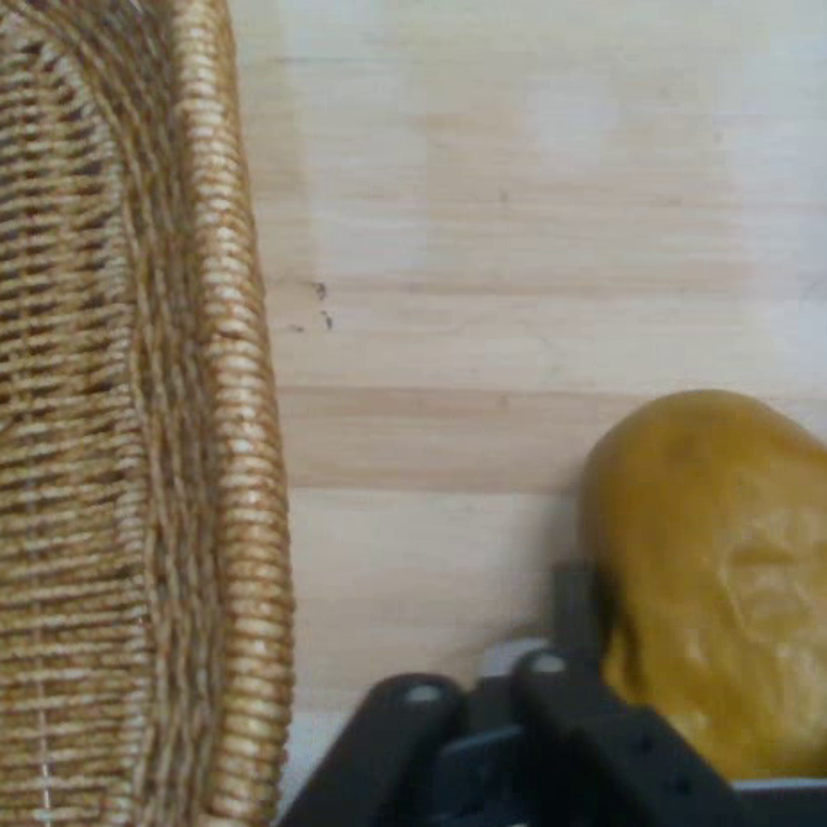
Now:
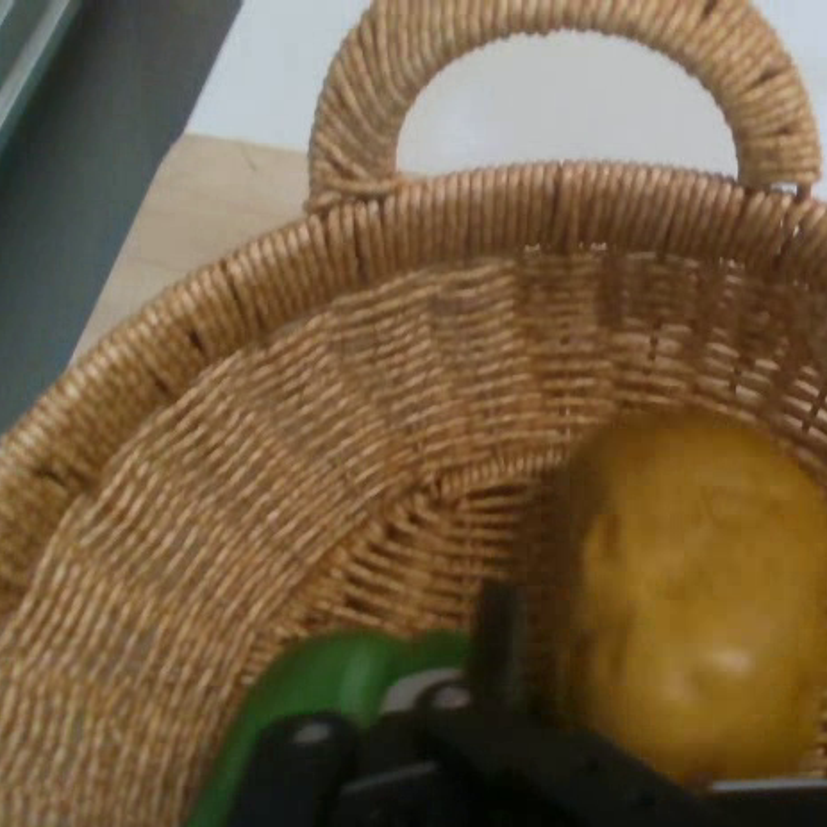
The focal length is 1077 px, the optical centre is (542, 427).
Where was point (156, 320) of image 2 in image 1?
out of view
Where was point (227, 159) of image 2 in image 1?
out of view
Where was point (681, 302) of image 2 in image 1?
out of view
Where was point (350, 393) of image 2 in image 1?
out of view
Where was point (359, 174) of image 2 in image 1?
out of view
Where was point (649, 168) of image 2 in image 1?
out of view
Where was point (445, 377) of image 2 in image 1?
out of view
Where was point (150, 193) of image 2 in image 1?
out of view
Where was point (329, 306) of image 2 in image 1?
out of view
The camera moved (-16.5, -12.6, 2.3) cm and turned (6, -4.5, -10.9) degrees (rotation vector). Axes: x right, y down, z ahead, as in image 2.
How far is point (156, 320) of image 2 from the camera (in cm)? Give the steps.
Same point in image 1: out of view, so can't triangulate
Depth by eye ≈ 22.7 cm
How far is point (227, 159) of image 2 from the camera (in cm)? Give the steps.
Same point in image 1: out of view, so can't triangulate
Depth by eye ≈ 33.1 cm
